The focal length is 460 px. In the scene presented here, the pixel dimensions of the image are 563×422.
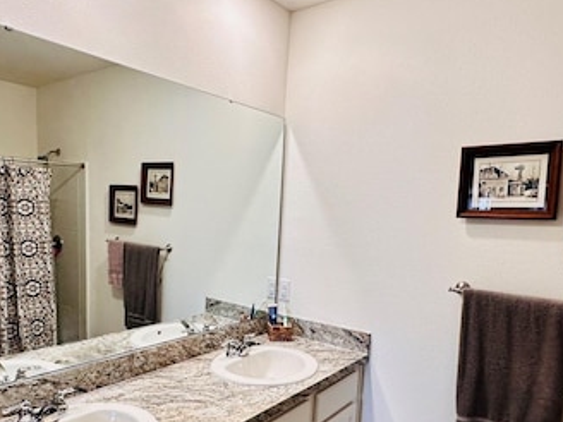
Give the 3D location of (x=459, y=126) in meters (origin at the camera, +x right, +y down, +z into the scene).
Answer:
(0.69, -0.32, 1.96)

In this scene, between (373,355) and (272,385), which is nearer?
(272,385)

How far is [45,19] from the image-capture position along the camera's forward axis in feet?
4.59

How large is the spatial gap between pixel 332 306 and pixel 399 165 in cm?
73

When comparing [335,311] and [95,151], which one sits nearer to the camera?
[95,151]

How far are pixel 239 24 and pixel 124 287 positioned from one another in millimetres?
1257

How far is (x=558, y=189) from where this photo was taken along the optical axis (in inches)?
68.7

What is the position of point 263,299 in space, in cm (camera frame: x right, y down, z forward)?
(-11, 48, 238)

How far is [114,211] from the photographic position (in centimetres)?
172

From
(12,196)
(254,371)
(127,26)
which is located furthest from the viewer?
(254,371)

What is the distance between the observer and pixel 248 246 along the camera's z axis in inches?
90.7

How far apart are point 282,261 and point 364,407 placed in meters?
0.82

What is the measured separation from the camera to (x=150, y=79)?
5.73 ft

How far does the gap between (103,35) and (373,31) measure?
46.9 inches

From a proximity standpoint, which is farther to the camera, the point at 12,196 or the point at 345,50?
the point at 345,50

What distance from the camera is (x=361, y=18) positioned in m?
2.22

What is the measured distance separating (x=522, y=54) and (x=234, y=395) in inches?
64.2

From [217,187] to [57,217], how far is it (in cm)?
80

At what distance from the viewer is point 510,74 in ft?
6.13

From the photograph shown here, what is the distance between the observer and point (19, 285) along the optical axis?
1.40 metres

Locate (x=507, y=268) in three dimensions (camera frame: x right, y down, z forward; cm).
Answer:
(85, 23, 183)

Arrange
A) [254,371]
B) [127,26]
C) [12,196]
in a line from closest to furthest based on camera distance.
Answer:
[12,196], [127,26], [254,371]

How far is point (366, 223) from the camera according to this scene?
215 centimetres
